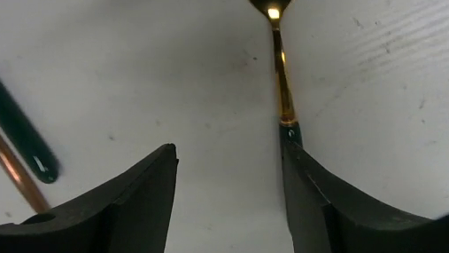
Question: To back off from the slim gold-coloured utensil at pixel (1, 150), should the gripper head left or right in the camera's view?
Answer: right

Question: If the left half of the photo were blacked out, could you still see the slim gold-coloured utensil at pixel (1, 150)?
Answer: no

